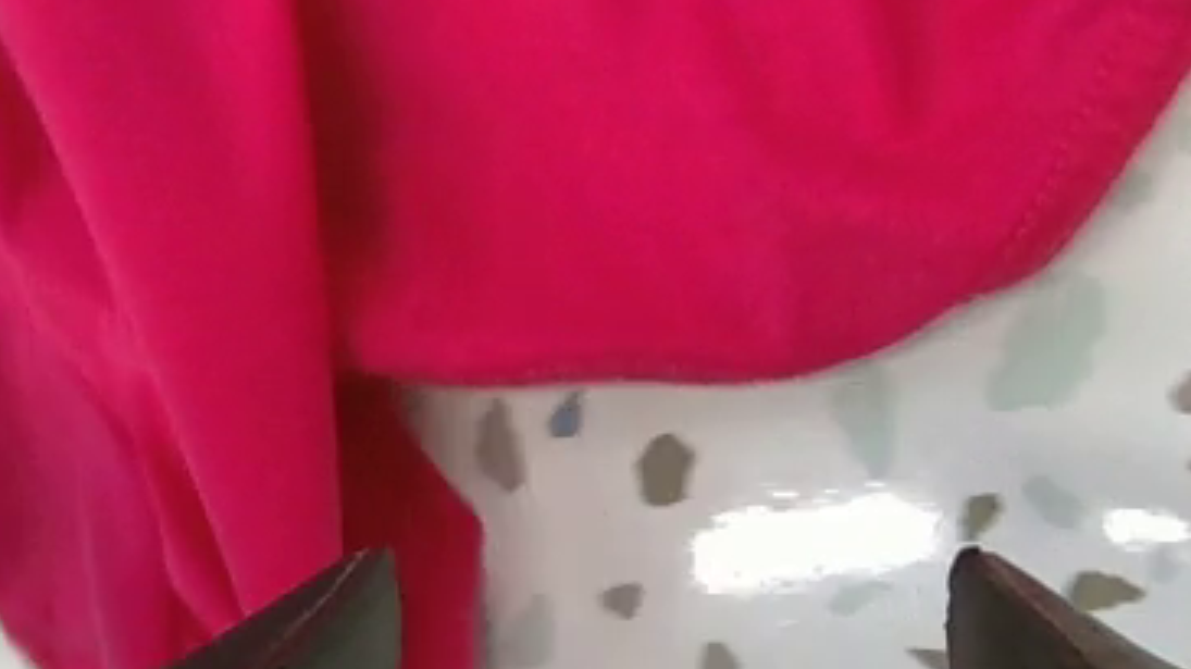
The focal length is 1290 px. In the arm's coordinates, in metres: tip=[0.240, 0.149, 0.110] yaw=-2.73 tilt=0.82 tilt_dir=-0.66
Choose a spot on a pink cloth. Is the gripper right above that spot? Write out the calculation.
Pink cloth: pixel (442, 4)
Where the gripper would land: (919, 441)
Offset right in the image ~ -0.091 m
Offset up in the image ~ 0.081 m
Image right, in the arm's axes = (cos(yaw), sin(yaw)) = (cos(-2.73), sin(-2.73)) = (-0.916, -0.400)
Image up, in the arm's axes = (-sin(yaw), cos(yaw)) = (0.400, -0.916)
Move = offset right * image right + offset up * image up = -0.091 * (-0.916, -0.400) + 0.081 * (0.400, -0.916) = (0.116, -0.038) m
Target = tip + move = (0.240, 0.149) + (0.116, -0.038) = (0.356, 0.111) m
Length of the move = sqrt(0.116**2 + (-0.038)**2) = 0.122 m
Lined up (within 0.02 m)? 0.122 >= 0.02, so no
